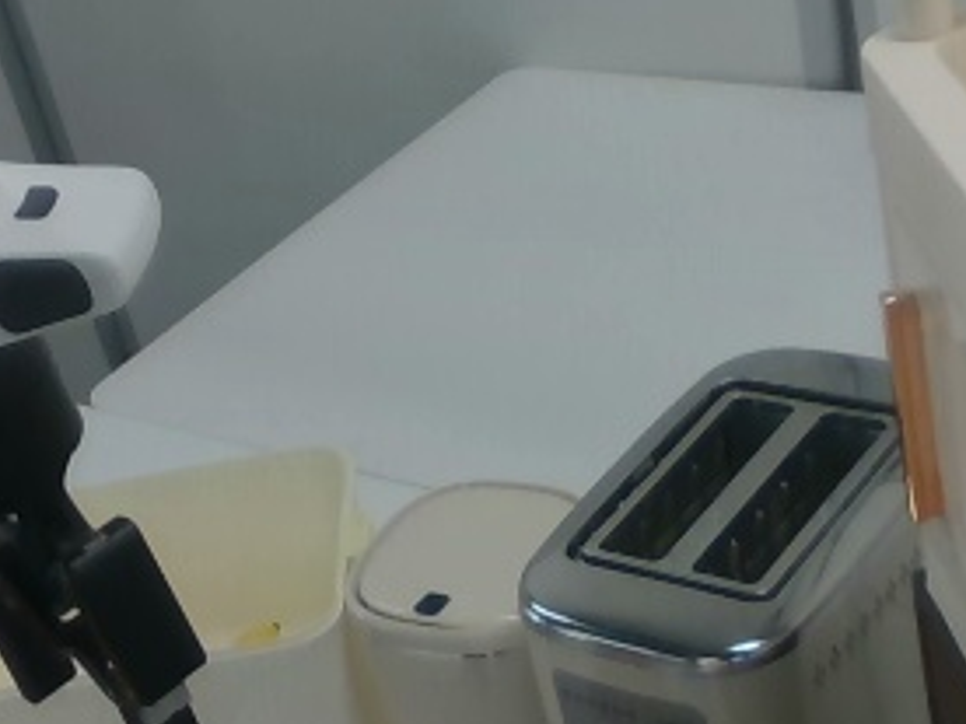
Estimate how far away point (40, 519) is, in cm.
68.9
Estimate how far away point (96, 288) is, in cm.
63.9
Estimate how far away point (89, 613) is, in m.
0.68
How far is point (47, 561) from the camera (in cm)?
69.0
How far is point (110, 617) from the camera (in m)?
0.68
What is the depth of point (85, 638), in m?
0.70
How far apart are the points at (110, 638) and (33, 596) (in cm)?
4.4
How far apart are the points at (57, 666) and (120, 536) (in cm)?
14.3
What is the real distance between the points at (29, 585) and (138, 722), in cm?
5.9
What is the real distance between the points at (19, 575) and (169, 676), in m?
0.06
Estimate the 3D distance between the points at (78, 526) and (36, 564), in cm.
1.8
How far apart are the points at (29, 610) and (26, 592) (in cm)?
0.6
